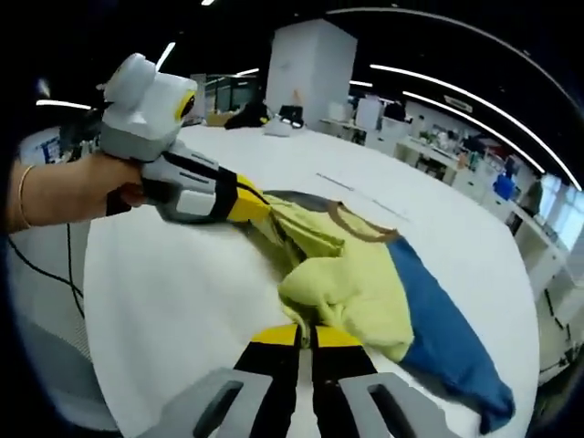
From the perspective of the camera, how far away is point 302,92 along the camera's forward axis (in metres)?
2.495

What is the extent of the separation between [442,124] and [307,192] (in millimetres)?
5904

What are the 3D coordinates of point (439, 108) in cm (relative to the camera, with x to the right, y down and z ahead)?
(381.2, -354.0, 346.9)

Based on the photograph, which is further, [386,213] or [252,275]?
[386,213]

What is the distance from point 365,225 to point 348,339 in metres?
0.270

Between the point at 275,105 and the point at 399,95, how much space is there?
3.766m

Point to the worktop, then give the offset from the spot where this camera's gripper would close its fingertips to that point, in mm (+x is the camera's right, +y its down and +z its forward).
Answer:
(173, 310), offset (-151, 27, 38)

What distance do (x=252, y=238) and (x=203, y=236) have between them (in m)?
0.077

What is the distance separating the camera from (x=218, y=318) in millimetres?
173

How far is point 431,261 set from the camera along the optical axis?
0.287m

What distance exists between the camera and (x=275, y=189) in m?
0.405

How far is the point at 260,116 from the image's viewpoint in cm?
108.5

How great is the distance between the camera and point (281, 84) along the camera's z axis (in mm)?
2632

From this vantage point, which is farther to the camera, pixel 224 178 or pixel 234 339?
pixel 224 178

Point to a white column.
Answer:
(310, 59)

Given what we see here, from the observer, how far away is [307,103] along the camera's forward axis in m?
2.554

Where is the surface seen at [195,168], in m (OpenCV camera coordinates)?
(-0.106, -0.067, 0.164)

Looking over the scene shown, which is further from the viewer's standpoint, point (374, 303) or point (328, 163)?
point (328, 163)

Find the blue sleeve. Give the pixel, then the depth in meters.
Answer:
(447, 338), 0.164 meters

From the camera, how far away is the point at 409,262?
0.271m
